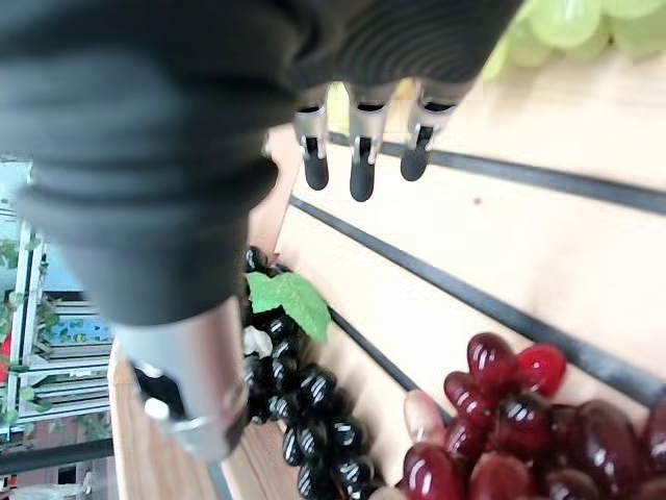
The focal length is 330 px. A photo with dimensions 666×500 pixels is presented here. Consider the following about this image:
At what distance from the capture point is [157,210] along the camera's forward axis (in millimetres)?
49

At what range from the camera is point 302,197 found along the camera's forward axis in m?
0.34

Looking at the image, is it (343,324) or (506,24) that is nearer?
(506,24)

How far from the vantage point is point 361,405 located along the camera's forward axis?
246 millimetres

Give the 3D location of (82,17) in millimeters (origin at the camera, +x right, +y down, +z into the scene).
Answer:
(-26, -27, 35)

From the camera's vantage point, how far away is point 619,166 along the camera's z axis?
0.461 feet

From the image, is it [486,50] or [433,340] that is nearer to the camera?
[486,50]

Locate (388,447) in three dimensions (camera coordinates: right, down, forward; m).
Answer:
(0.048, 0.122, 0.222)

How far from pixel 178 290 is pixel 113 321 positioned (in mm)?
15

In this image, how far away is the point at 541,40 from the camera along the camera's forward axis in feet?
0.47

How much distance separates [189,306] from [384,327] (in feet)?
0.63

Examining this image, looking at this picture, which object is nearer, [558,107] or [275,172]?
[275,172]

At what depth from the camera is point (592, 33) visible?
126mm

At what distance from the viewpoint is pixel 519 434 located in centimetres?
12.5

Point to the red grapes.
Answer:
(511, 428)

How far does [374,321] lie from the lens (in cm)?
24.5

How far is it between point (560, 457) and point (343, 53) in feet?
0.49

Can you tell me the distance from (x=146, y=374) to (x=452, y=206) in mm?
188
